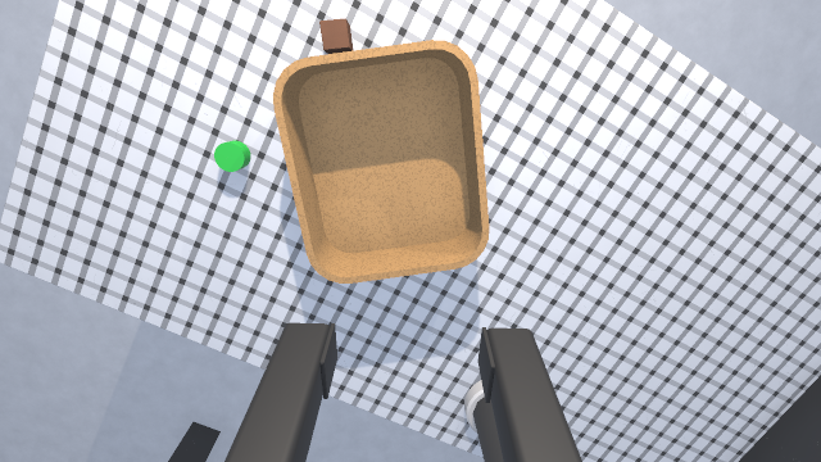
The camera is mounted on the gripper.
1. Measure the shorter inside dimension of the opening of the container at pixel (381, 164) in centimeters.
17.0 centimetres
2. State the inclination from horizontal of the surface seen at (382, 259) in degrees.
90°
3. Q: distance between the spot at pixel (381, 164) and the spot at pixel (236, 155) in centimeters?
15.3 centimetres
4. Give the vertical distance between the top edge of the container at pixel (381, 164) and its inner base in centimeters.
7.0 centimetres
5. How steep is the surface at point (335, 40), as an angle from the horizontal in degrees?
0°
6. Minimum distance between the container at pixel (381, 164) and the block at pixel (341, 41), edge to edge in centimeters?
0.8 centimetres
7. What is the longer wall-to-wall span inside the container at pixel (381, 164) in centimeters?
20.2 centimetres
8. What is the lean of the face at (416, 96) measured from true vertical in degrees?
90°
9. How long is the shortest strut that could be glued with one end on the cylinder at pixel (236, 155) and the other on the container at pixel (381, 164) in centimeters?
5.7 centimetres
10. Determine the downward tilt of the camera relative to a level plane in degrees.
72°
